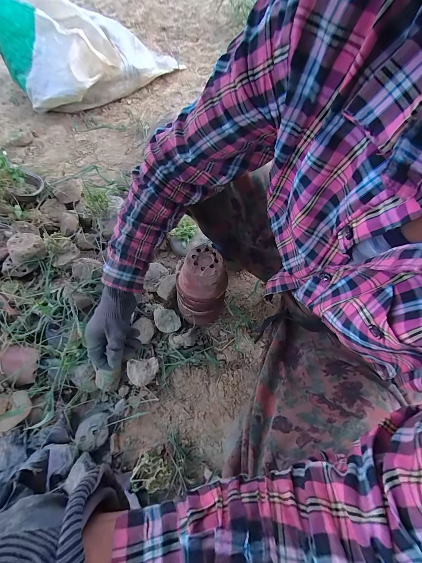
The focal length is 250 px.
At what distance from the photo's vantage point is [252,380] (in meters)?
0.60

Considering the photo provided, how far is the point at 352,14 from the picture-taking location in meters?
0.14

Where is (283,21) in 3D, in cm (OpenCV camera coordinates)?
(4.8, -17.3, 16.6)

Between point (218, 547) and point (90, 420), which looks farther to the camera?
point (90, 420)

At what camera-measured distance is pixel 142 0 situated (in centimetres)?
114.8

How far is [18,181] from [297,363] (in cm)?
82.5

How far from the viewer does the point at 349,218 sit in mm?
215

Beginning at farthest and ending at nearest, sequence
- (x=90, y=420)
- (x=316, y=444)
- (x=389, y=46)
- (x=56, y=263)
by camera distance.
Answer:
(x=56, y=263)
(x=90, y=420)
(x=316, y=444)
(x=389, y=46)

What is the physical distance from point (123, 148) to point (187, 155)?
0.76m

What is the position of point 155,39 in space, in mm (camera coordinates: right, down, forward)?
(-248, -1069, 1086)

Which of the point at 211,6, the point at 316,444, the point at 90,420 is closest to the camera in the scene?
the point at 316,444

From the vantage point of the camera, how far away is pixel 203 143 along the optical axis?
0.27 m

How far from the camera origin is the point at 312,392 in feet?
1.03

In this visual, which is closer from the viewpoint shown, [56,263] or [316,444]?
[316,444]

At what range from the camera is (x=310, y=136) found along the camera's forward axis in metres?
0.21

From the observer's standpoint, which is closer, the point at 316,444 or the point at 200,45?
the point at 316,444

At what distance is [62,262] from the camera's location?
61.5cm

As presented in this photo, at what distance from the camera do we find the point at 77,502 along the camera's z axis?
0.16 metres

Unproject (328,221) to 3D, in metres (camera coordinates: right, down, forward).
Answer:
(0.119, -0.061, 0.258)

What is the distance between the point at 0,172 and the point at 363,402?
2.953 ft

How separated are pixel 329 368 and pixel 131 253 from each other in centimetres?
30.9

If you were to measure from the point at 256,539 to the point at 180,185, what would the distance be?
332 millimetres

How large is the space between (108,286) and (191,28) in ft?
4.60
